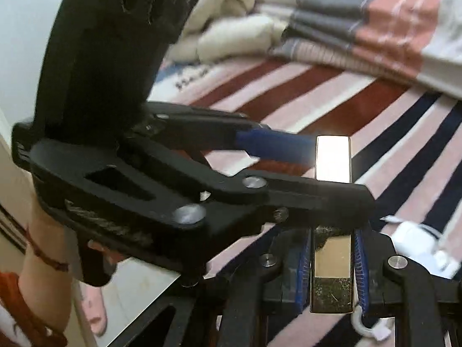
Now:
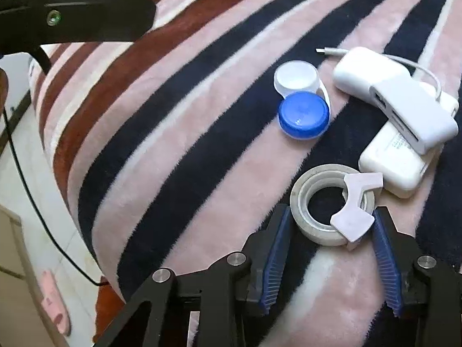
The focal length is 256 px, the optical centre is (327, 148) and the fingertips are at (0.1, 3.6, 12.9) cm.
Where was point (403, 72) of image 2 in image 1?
[431, 244]
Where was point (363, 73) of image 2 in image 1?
[408, 246]
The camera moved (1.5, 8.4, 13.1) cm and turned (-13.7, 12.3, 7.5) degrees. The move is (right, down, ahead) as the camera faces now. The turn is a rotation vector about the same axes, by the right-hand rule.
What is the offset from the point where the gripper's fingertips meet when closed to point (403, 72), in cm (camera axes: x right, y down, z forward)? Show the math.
Match in image 1: (431, 244)
Lens distortion: too large to triangulate
Depth by eye ≈ 16.9 cm
Right of the camera ≈ 5.3 cm
Down from the camera ≈ -5.3 cm
Offset = (right, down, depth) - fingertips = (5.3, -5.3, 16.9) - (0.1, 3.6, 12.9) = (5.2, -8.9, 4.0) cm
Between the fingers? no
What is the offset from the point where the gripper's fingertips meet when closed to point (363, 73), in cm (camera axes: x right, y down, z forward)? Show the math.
Match in image 1: (408, 246)
Lens distortion: too large to triangulate
Depth by eye ≈ 16.5 cm
Right of the camera ≈ 2.4 cm
Down from the camera ≈ -5.0 cm
Offset = (right, down, depth) - fingertips = (2.4, -5.0, 16.5) - (0.1, 3.6, 12.9) = (2.3, -8.6, 3.6) cm
Between the fingers? no
